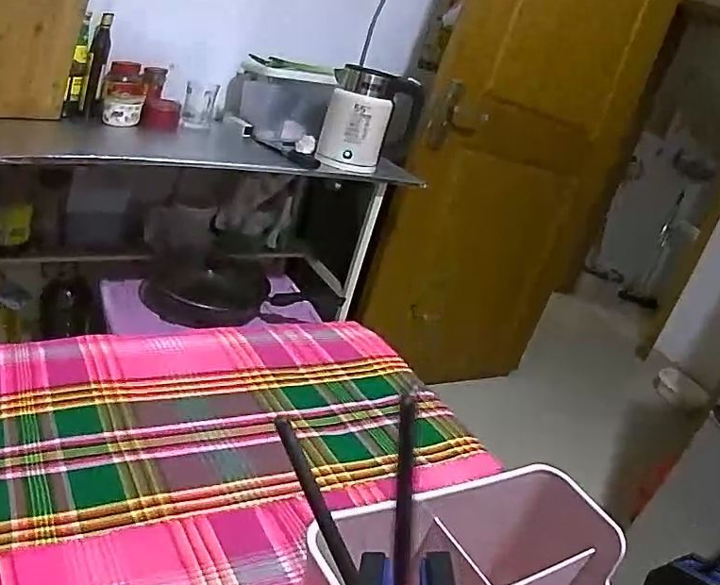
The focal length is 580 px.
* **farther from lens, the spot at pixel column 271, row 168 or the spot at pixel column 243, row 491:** The spot at pixel column 271, row 168.
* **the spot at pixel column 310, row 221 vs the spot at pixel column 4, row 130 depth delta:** 0.644 meters.
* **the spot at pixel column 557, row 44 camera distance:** 1.505 meters.
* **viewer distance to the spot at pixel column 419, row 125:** 1.460 meters.
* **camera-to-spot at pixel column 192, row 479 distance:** 0.385 meters.
